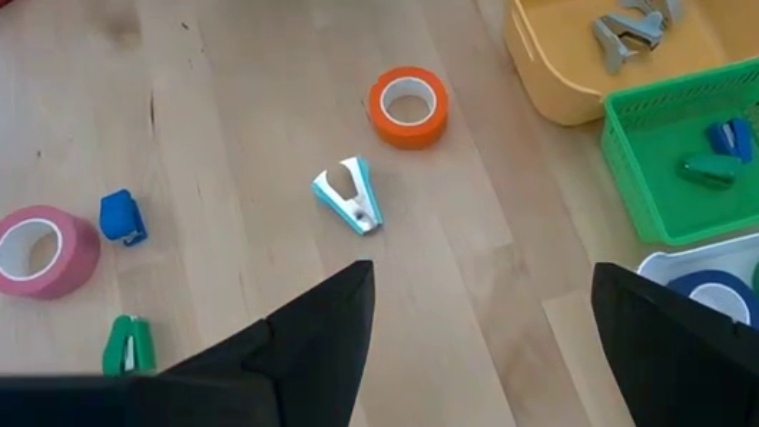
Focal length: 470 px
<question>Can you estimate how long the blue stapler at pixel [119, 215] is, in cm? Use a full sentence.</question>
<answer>A ruler laid along the blue stapler at pixel [119, 215] would read about 3.9 centimetres.</answer>
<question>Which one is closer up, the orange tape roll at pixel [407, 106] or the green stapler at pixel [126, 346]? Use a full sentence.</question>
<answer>For the orange tape roll at pixel [407, 106] versus the green stapler at pixel [126, 346], closer to the camera is the green stapler.</answer>
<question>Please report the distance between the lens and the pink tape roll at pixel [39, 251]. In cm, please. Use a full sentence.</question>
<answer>Seen from the camera, the pink tape roll at pixel [39, 251] lies at a depth of 32.6 centimetres.</answer>
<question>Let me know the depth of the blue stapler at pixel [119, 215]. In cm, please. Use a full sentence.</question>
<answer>From the lens, the blue stapler at pixel [119, 215] is about 32.8 centimetres away.</answer>
